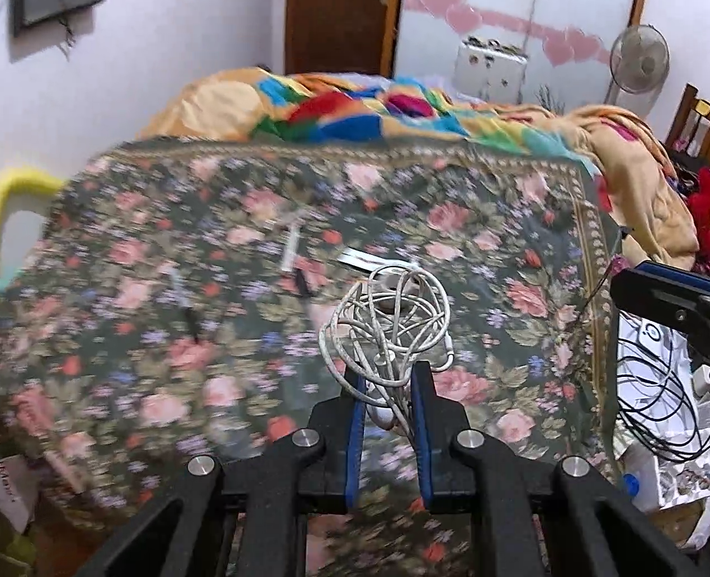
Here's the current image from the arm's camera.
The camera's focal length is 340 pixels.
Depth of the floral cloth at pixel [177, 240] from the viewer? 44.6 centimetres.
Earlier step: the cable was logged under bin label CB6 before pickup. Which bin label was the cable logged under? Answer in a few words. Bin label CB6
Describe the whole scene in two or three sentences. A black two-fingered gripper with blue inner pads holds a tangled white cable above a dark green floral cloth, with a few small items lying on the cloth. Colorful bunched-up fabric is piled at the far end, and a fan stands in the background on the right. Part of another black and blue device and a coil of black cable are visible at the right side.
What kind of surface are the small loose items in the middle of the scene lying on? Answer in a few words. A dark green floral cloth
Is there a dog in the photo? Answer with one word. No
For this image, is the surface at [426, 562] less than 10 centimetres away from the camera? Reply YES or NO. NO.
Distance of the surface at [565, 370] relative to the surface at [472, 183]? 29.3 centimetres.
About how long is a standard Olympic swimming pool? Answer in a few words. 50 meters
How far is it from the floral cloth at pixel [177, 240] over to the surface at [197, 172]? 13.7 centimetres.
